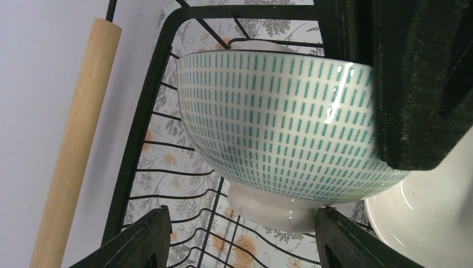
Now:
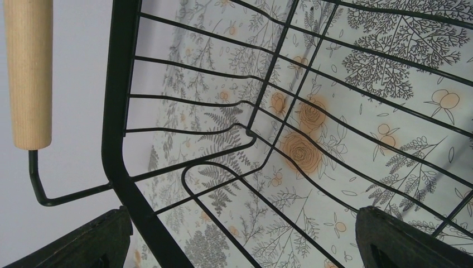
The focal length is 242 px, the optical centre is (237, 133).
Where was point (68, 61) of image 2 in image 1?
[20, 230]
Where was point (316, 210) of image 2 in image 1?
out of view
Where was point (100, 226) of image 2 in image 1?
on the gripper
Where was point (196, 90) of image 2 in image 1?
hidden
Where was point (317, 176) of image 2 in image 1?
out of view
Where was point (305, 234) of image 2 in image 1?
out of view
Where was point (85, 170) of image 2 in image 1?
out of view
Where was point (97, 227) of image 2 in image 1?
on the gripper
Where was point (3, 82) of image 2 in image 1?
out of view
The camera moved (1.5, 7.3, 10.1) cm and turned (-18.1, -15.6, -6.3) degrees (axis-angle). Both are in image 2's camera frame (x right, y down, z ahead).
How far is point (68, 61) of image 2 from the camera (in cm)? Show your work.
In image 1: (20, 230)
Lens distortion: small
With the camera's turn undone = (20, 230) rotated by (18.1, 15.6, 6.3) degrees = (122, 124)
Parallax in y = 124 − 61 = 63 px
Pixels from centre = 124 − 133 = -9 px
Depth = (focal length × move down − pixels from centre × move ahead) / parallax = (242 × 7.3 − (-9) × 10.1) / 63 = (1766.6 − (-90.9)) / 63 = 1857.5 / 63 = 29.5 cm
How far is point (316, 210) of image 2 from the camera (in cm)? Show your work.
In image 1: out of view, so can't triangulate
Estimated depth ≈ 23.8 cm
